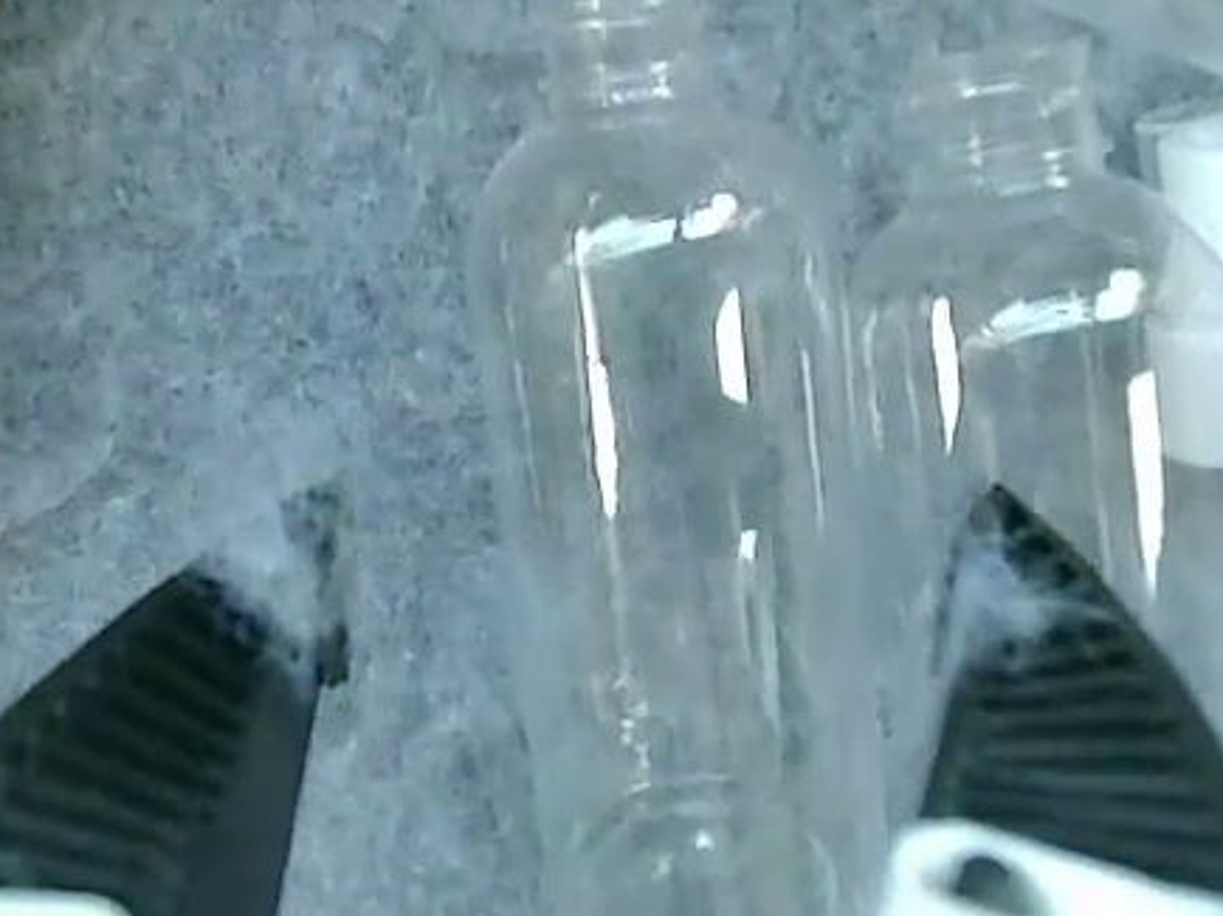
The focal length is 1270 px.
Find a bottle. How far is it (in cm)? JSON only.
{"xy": [660, 317], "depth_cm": 16.2}
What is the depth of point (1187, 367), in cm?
15.1
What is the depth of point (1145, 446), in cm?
15.8
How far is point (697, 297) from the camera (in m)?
0.161
